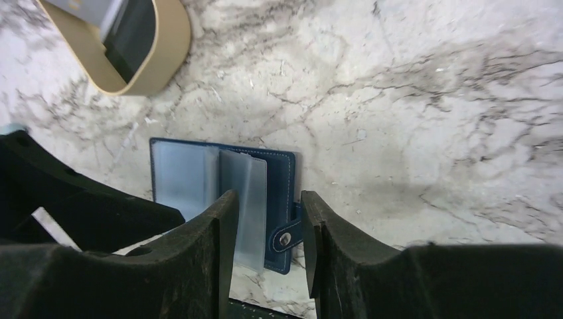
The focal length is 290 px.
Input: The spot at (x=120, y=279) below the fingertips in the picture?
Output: Yes.
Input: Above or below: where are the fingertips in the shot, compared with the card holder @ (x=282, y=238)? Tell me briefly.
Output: The fingertips appear above the card holder @ (x=282, y=238) in the shot.
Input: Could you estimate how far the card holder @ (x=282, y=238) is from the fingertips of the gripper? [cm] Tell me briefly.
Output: 6.6 cm.
